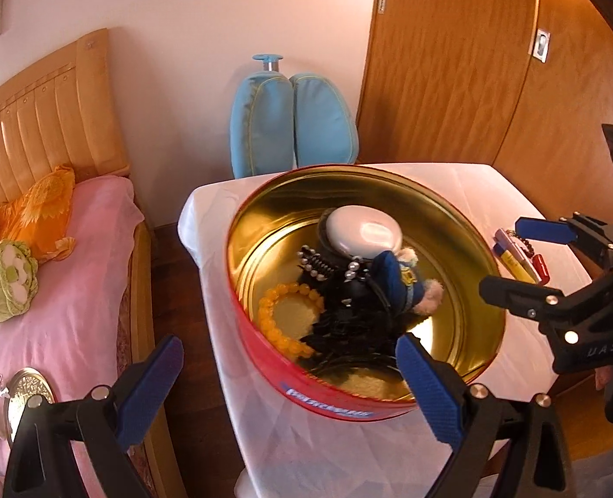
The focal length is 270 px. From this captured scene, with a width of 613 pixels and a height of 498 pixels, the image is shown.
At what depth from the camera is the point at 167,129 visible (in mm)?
911

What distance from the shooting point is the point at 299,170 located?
11.55 inches

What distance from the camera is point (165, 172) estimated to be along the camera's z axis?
3.408 feet

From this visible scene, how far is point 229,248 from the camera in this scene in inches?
7.91

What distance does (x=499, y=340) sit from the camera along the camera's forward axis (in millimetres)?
165

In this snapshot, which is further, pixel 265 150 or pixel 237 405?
pixel 265 150

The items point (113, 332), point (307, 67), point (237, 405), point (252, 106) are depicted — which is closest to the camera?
point (237, 405)

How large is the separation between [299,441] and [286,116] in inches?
31.26

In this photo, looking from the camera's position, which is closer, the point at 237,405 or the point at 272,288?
the point at 237,405

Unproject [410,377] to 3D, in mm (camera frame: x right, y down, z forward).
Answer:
(43, 51, 94)

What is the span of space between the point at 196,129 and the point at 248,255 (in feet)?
3.09

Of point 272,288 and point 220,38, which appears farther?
point 220,38

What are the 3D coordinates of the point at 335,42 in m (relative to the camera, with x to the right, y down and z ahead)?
(0.140, -0.888, 0.893)

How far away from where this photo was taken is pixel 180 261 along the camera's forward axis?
1182 millimetres

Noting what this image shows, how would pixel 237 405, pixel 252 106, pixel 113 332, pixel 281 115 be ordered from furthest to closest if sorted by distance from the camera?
pixel 281 115
pixel 252 106
pixel 113 332
pixel 237 405

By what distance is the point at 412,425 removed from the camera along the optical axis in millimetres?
190

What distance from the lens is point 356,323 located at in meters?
0.21

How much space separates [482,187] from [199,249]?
1.985 ft

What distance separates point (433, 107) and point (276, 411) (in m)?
0.99

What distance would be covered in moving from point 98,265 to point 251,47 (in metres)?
0.93

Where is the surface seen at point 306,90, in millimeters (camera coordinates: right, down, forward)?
(6, -494, 726)

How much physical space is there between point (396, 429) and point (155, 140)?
3.895 feet

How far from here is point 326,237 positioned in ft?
0.93
